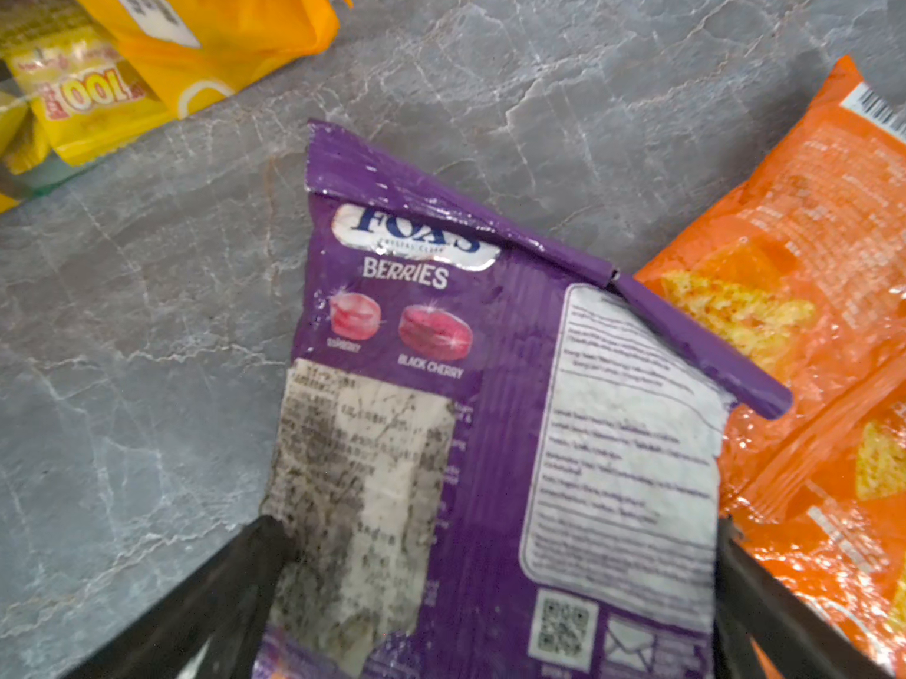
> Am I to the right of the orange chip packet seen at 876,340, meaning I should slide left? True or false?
False.
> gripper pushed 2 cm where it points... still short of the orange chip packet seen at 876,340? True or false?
True.
